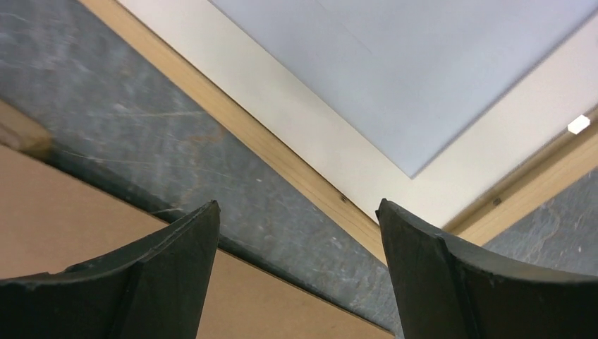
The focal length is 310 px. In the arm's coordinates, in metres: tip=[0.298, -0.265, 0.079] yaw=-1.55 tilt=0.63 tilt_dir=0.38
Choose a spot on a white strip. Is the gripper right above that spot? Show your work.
White strip: pixel (555, 94)
Spot straight below the gripper: (322, 172)
Offset right in the picture ~ 0.128 m
Offset up in the picture ~ 0.053 m
Picture right, in the arm's axes = (cos(yaw), sin(yaw)) = (cos(-1.55), sin(-1.55)) = (0.021, -1.000)
Picture up, in the arm's axes = (-sin(yaw), cos(yaw)) = (1.000, 0.021)
Move = offset right * picture right + offset up * picture up = 0.128 * (0.021, -1.000) + 0.053 * (1.000, 0.021) = (0.056, -0.127) m
New position = tip + move = (0.298, -0.265) + (0.056, -0.127) = (0.354, -0.392) m
Length of the move = sqrt(0.056**2 + (-0.127)**2) = 0.139 m
Lined up (within 0.02 m)? 0.139 >= 0.02, so no
